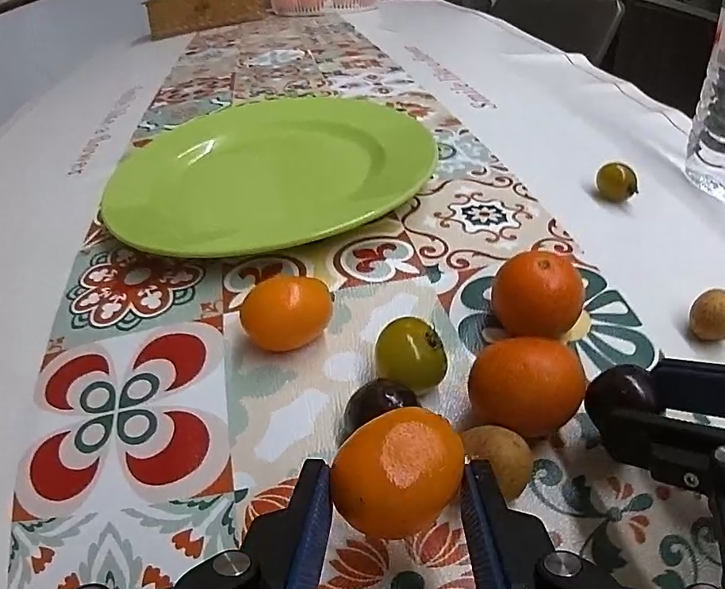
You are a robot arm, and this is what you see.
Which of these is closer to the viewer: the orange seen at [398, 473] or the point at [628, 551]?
It's the orange seen at [398, 473].
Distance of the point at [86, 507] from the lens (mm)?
About 148 millimeters from the camera.
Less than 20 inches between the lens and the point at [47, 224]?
Yes.
